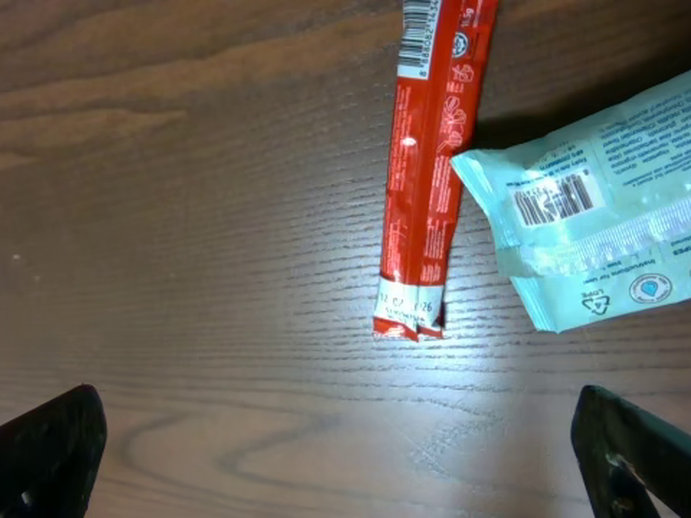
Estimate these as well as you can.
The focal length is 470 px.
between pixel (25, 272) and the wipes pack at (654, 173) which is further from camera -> Pixel (25, 272) is further away.
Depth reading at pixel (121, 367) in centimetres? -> It's 30.4 cm away.
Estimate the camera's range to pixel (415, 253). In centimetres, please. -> 19.6 cm, roughly.
